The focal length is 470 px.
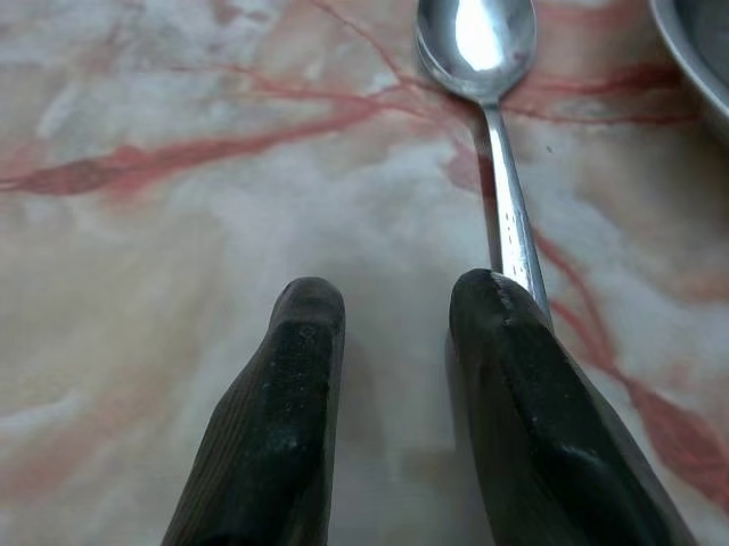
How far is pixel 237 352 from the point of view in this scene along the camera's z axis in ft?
0.401

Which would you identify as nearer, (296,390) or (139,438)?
(296,390)

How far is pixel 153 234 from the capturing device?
14.5 centimetres

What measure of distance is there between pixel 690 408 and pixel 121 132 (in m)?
0.194

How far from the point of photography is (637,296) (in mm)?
116

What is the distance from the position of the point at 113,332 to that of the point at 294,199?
2.53 inches

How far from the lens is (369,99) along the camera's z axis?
0.161 m

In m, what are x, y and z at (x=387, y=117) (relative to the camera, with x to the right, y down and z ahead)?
(0.007, -0.053, 0.155)

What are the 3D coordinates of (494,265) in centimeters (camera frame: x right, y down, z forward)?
(3.4, -0.3, 12.5)

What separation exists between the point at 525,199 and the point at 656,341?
0.050m

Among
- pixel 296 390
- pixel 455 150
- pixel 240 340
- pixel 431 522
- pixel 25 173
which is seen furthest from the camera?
pixel 25 173

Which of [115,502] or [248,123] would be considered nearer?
[115,502]

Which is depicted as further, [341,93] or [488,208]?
[341,93]

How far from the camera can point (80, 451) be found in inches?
4.55

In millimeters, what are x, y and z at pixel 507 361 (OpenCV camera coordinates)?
(20, 13, 68)

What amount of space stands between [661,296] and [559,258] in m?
0.025

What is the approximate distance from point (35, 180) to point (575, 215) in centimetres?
18.0

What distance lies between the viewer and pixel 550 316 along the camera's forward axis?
4.59 inches

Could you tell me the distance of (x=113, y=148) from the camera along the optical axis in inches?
6.53

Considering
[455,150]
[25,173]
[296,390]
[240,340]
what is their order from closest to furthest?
[296,390]
[240,340]
[455,150]
[25,173]

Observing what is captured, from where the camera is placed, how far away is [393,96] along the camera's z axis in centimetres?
16.0

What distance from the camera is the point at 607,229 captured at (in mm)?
126

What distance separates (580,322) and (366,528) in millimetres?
70
